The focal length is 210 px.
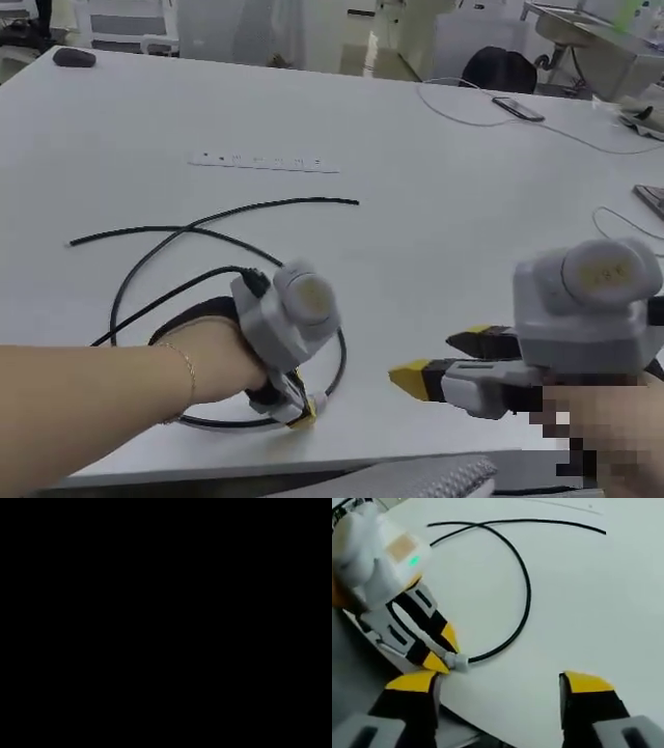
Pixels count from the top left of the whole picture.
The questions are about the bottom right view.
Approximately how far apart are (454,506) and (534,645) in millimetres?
526

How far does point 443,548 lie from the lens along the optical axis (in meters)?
0.425

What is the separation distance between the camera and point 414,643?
0.205 meters

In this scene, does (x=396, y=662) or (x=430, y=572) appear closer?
(x=396, y=662)

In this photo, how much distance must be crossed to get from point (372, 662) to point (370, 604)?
0.184 meters

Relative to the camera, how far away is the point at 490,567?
1.217ft

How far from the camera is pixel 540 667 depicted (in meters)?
0.250

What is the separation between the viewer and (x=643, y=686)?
0.687 feet

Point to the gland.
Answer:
[457,662]

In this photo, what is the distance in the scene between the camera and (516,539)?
417mm

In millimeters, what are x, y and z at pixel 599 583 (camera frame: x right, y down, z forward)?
(173, -62, 318)

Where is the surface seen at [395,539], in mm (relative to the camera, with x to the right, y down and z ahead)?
(-80, -60, 136)

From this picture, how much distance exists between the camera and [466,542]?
1.410ft

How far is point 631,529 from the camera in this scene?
408 mm

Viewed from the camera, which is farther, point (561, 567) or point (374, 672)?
point (561, 567)

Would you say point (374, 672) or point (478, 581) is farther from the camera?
point (478, 581)

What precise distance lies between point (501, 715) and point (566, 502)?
581 mm

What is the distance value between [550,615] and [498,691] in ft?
0.429
